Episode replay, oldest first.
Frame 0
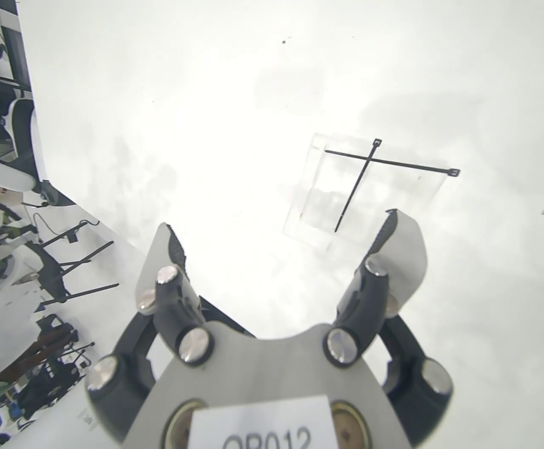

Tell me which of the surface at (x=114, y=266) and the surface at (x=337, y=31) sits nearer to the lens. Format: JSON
{"value": "surface at (x=337, y=31)"}
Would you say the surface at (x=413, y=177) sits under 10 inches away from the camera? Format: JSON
{"value": true}
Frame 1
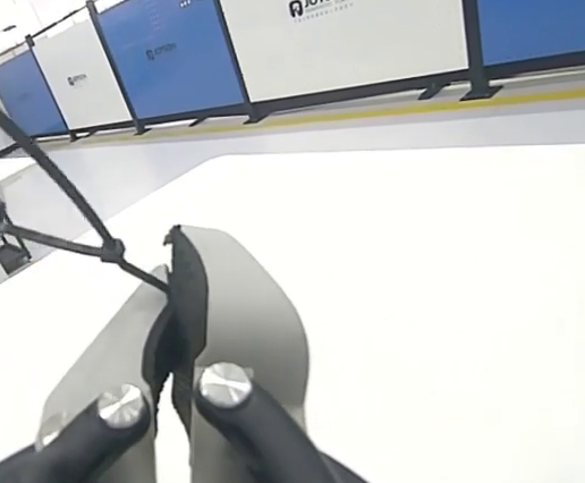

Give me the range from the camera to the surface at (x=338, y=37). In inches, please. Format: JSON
{"value_in": 107.2}
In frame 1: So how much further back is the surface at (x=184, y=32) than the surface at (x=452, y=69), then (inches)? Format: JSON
{"value_in": 27.5}
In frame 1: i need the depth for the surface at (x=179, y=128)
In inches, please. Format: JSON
{"value_in": 143.6}
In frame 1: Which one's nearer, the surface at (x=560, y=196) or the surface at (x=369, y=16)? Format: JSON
{"value": "surface at (x=560, y=196)"}
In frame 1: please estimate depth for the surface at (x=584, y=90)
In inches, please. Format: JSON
{"value_in": 84.7}
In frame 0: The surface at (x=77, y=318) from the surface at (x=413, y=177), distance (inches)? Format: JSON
{"value_in": 207.2}
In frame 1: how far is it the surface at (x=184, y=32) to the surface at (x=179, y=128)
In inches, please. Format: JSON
{"value_in": 26.6}
